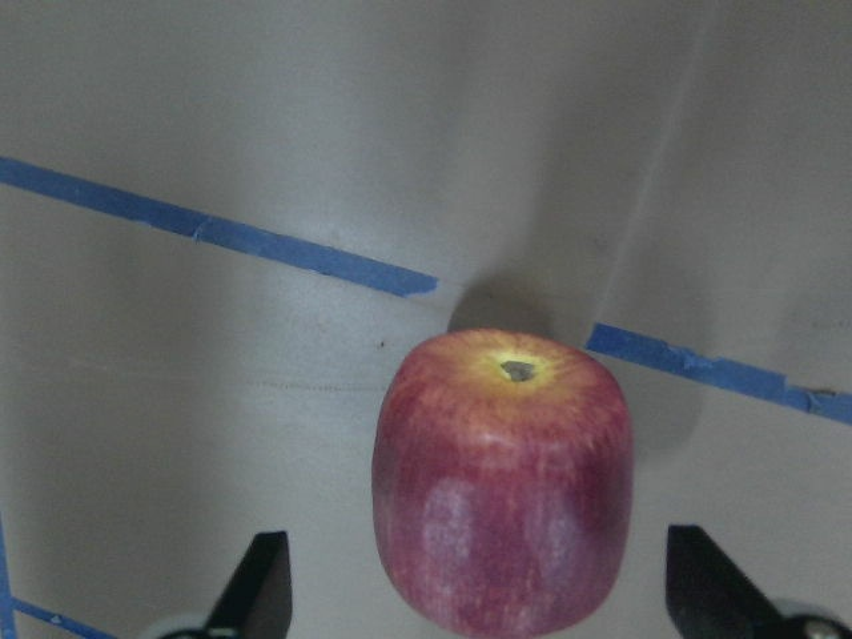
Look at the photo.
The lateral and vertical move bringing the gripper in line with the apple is 0.6 cm to the right and 2.2 cm up.
